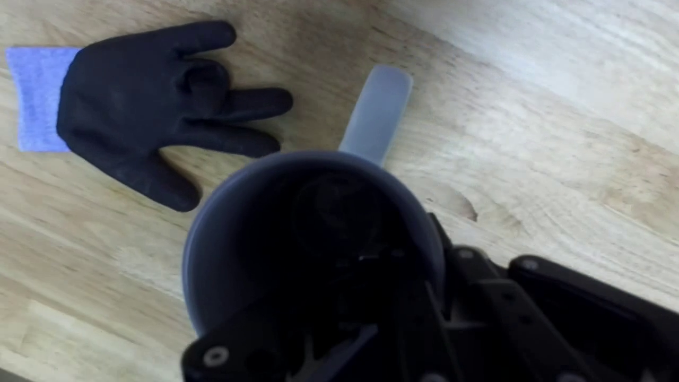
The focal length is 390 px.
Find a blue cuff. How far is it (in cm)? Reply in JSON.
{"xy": [38, 64], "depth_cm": 26.7}
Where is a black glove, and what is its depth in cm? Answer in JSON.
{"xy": [149, 100], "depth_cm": 25.7}
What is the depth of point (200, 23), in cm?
24.3
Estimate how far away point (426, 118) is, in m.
0.271
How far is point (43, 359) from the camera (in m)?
0.317
